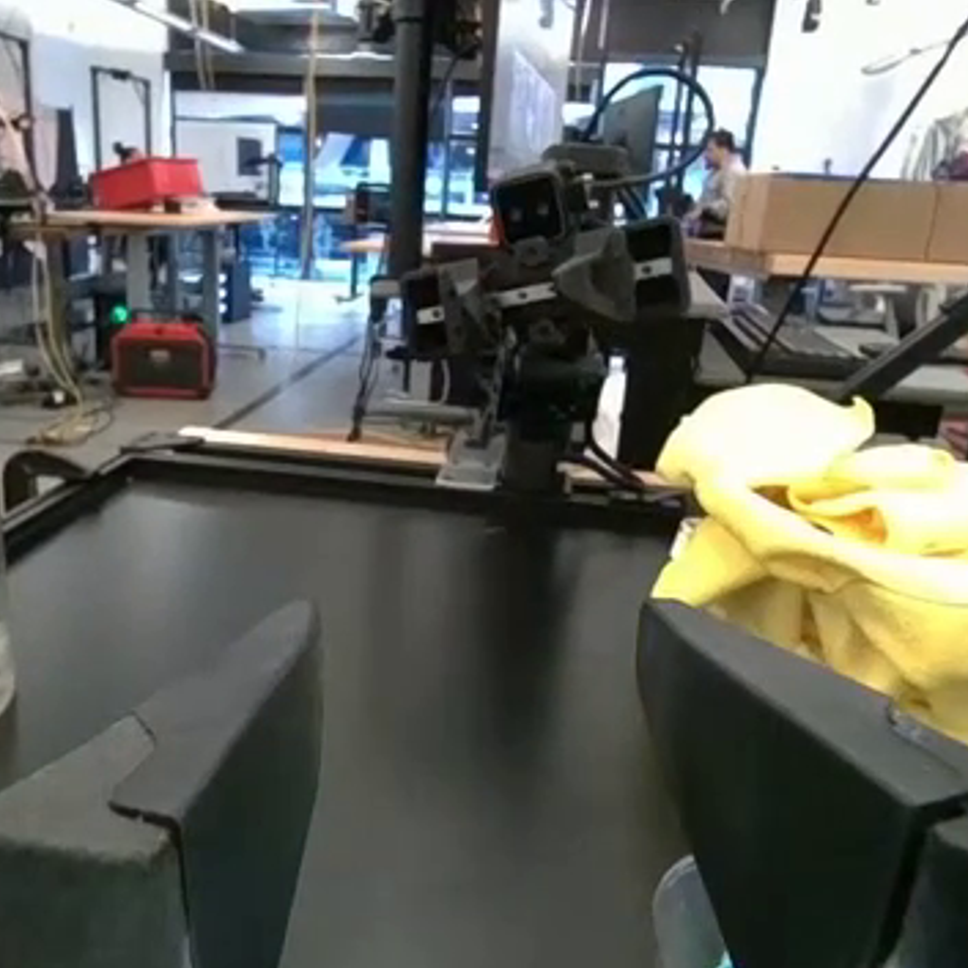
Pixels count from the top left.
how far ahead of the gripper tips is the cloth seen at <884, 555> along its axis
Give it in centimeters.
Something like 25.6 centimeters.

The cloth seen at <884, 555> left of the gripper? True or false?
False

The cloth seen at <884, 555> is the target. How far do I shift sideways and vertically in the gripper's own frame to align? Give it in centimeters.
It's 19.8 centimeters right and 9.9 centimeters down in the gripper's frame.

